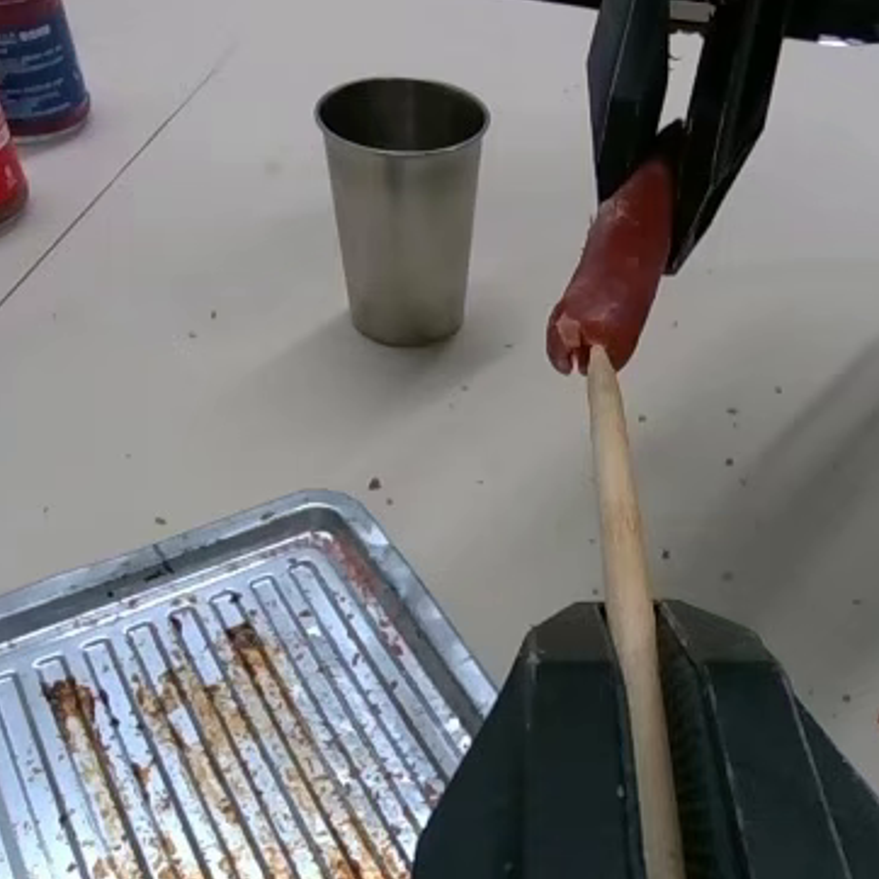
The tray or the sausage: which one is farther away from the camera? The tray
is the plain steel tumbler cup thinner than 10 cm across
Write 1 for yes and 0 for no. 1
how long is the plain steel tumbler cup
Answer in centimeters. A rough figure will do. 10 cm
